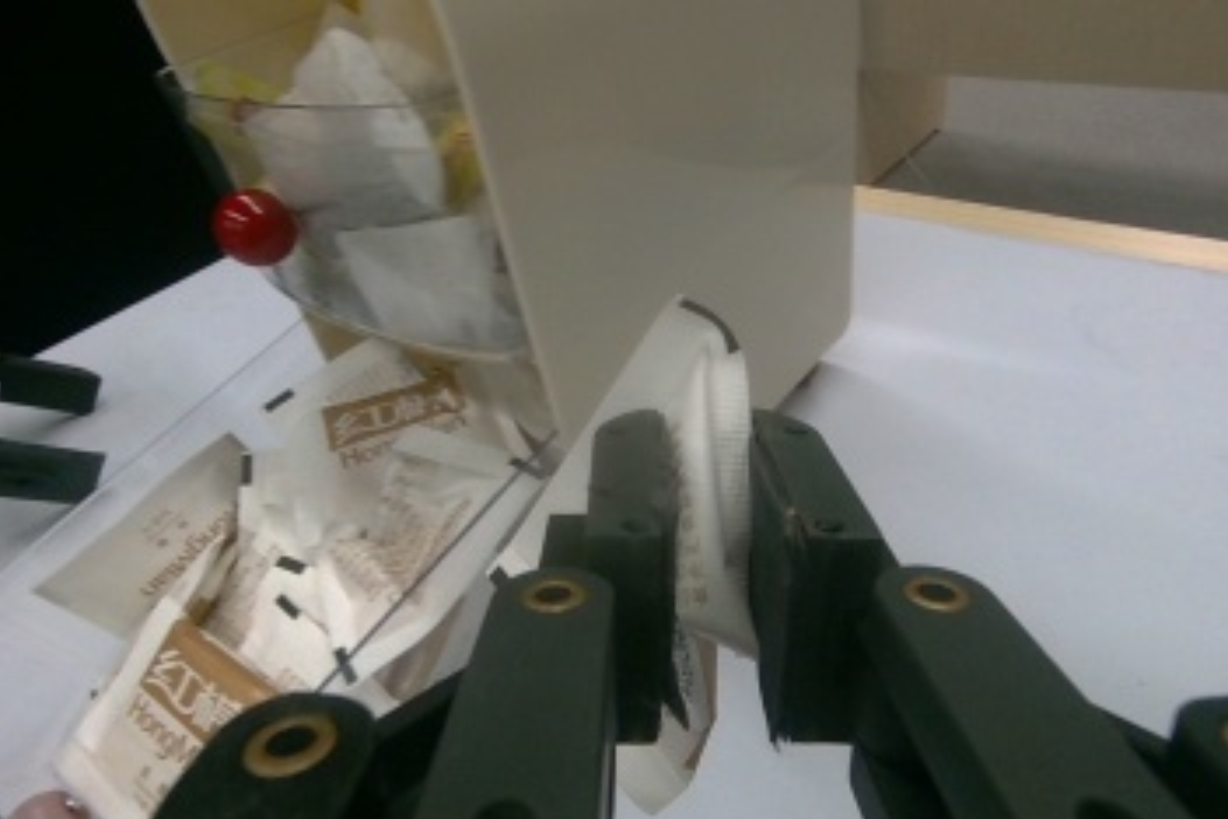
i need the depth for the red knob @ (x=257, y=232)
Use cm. 16.8cm
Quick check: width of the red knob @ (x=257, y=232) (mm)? 17mm
